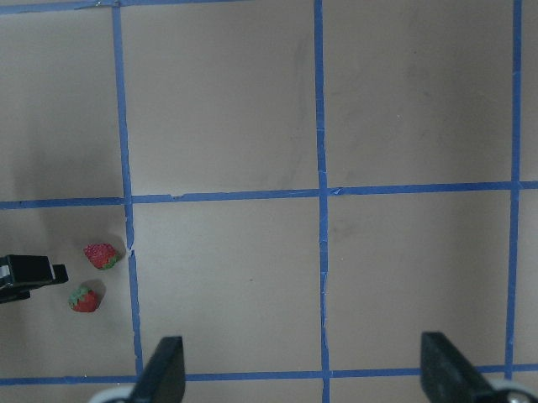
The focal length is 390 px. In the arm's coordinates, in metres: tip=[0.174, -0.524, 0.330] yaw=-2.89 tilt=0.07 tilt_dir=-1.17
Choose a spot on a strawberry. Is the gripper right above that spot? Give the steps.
Strawberry: pixel (102, 255)
Going straight down, the gripper lands at: (285, 239)
Gap right in the picture: about -0.221 m
Gap up in the picture: about -0.010 m
Picture right, in the arm's axes = (cos(yaw), sin(yaw)) = (cos(-2.89), sin(-2.89)) = (-0.969, -0.249)
Picture up, in the arm's axes = (-sin(yaw), cos(yaw)) = (0.249, -0.969)
Move = gap right * picture right + gap up * picture up = -0.221 * (-0.969, -0.249) + (-0.010) * (0.249, -0.969) = (0.212, 0.065) m
Goal = tip + move = (0.174, -0.524) + (0.212, 0.065) = (0.386, -0.459) m
Length of the move = sqrt(0.212^2 + 0.065^2) = 0.222 m
Lined up (within 0.02 m)? 0.222 >= 0.02, so no
